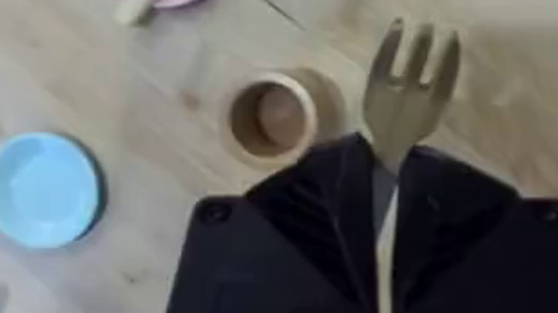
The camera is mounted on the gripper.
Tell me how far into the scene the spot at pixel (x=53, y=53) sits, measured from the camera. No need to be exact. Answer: 47 centimeters
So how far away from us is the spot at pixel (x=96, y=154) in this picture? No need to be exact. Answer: 47 centimeters
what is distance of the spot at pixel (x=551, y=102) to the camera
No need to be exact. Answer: 40 centimeters
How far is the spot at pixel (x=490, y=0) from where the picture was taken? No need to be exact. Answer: 40 centimeters
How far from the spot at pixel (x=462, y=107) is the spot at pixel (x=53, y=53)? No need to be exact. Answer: 28 centimeters
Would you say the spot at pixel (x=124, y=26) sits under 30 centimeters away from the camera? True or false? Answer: false
